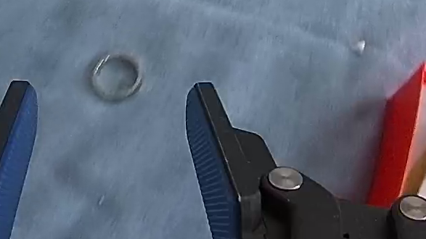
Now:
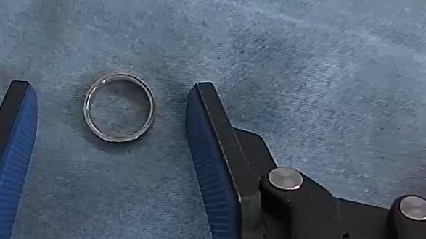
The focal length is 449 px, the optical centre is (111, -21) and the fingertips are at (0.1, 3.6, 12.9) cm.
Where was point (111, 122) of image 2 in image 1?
[112, 85]
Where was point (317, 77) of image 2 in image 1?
[256, 53]
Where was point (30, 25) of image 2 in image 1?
[55, 22]
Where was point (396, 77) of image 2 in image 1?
[315, 56]
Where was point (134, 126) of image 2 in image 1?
[127, 86]
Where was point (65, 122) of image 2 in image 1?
[78, 88]
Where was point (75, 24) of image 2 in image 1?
[87, 20]
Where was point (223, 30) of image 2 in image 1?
[191, 22]
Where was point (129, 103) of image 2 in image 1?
[124, 71]
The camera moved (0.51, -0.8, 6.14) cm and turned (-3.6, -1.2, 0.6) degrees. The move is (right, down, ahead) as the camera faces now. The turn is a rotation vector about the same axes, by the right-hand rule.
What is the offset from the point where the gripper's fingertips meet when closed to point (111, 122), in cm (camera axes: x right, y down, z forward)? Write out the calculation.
Match in image 1: (112, 85)
Lens distortion: small
Without the rotation = (112, 85) rotated by (3.6, 1.2, -0.6) degrees = (122, 56)
Parallax in y = 56 - 122 = -66 px
Pixels from centre = 56 - (-21) = 77 px
Depth = (focal length * move down - pixels from centre * move ahead) / parallax = (449 * (-0.8) - 77 * 6.14) / (-66) = (-359.2 - 472.78) / (-66) = -831.98 / (-66) = 12.6 cm
Right of the camera ≈ 0.0 cm
Down from the camera ≈ 4.2 cm
From the fingertips = (right, down, depth) - fingertips = (0.0, 4.2, 12.6) - (0.1, 3.6, 12.9) = (-0.1, 0.6, -0.3) cm
Would the fingertips close on that exact spot? yes
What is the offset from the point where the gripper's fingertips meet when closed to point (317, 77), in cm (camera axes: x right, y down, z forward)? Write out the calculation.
Match in image 1: (256, 53)
Lens distortion: large, but it has little effect on this depth
Without the rotation = (256, 53) rotated by (3.6, 1.2, -0.6) degrees = (266, 23)
Parallax in y = 23 - 77 = -54 px
Pixels from centre = 23 - (-21) = 44 px
Depth = (focal length * move down - pixels from centre * move ahead) / parallax = (449 * (-0.8) - 44 * 6.14) / (-54) = (-359.2 - 270.16) / (-54) = -629.36 / (-54) = 11.7 cm
Right of the camera ≈ 6.0 cm
Down from the camera ≈ 2.8 cm
From the fingertips = (right, down, depth) - fingertips = (6.0, 2.8, 11.7) - (0.1, 3.6, 12.9) = (5.9, -0.8, -1.2) cm
Would the fingertips close on that exact spot? no
